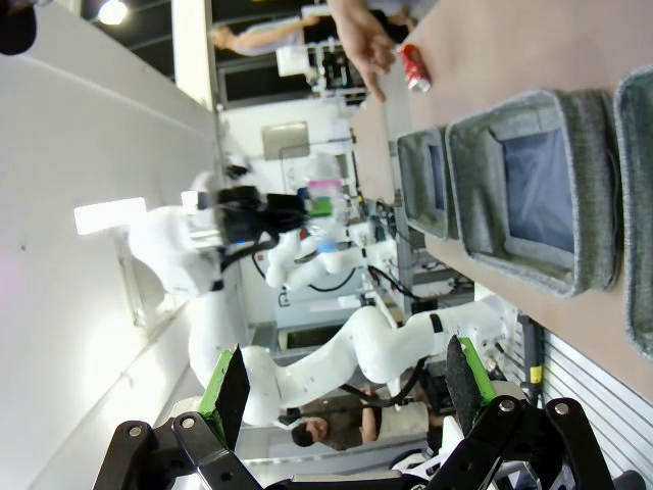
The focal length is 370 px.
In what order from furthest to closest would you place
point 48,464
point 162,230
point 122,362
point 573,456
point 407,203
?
point 122,362, point 48,464, point 407,203, point 162,230, point 573,456

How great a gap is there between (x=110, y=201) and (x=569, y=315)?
294.0 centimetres

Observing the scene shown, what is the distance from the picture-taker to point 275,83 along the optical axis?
612.6 cm

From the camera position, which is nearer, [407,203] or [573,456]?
[573,456]

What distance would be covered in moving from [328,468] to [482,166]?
3444 millimetres

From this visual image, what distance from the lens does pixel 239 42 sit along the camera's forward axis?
2894mm

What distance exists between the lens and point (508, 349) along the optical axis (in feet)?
2.75

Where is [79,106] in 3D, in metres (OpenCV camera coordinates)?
(-1.721, -1.042, 2.083)

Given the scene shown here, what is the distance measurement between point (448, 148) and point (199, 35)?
6701 mm

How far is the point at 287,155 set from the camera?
20.230 feet

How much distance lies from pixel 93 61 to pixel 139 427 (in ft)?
10.22

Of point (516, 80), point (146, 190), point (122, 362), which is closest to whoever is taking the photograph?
point (516, 80)

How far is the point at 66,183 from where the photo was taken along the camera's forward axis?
198.1 centimetres

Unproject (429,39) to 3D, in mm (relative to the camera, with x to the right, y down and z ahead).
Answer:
(240, -494, 736)

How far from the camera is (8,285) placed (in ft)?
4.57

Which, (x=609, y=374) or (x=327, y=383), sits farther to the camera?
(x=327, y=383)

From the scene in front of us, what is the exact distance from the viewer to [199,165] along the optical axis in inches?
195.91

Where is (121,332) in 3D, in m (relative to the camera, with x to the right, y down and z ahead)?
(-1.504, 0.574, 2.468)

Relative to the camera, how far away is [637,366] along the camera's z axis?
0.29 metres

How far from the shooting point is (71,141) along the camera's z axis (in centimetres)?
202.5

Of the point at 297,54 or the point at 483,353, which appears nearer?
the point at 483,353

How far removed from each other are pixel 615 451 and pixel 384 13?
3.65m

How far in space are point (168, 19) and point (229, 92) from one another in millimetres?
1856
